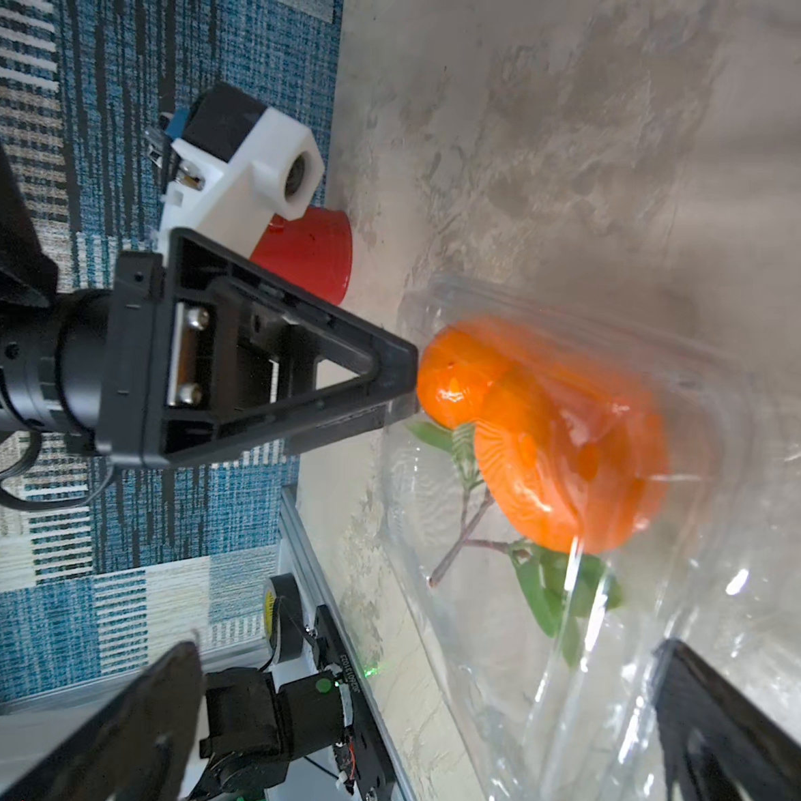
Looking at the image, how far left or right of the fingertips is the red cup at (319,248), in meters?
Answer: left: 0.107
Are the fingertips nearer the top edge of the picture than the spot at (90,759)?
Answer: yes
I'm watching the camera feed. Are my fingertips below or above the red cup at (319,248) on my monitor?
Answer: below
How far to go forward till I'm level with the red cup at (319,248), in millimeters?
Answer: 391
